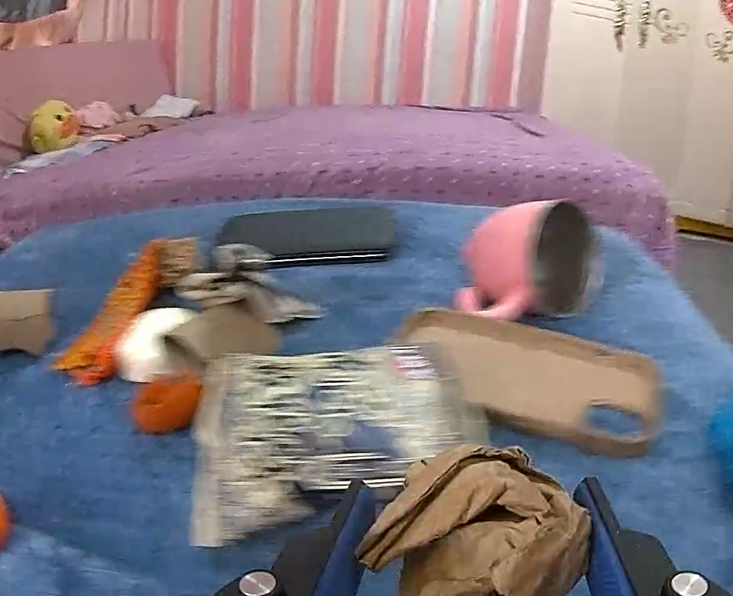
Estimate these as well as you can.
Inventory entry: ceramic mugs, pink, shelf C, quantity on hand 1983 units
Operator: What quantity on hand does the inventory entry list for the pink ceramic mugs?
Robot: 1983 units
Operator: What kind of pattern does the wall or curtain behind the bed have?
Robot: It has vertical stripes in pink, white and grey tones.
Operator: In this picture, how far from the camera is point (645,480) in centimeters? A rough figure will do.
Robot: 17
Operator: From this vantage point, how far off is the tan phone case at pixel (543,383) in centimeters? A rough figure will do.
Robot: 24
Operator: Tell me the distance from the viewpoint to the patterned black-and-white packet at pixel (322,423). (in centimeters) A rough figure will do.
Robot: 19
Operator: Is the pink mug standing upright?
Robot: No, the pink mug is lying on its side.
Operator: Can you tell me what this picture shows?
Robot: A gripper holds crumpled brown paper over a blue surface scattered with items such as a pink mug, a phone case and a plastic packet, with a purple-covered bed behind.
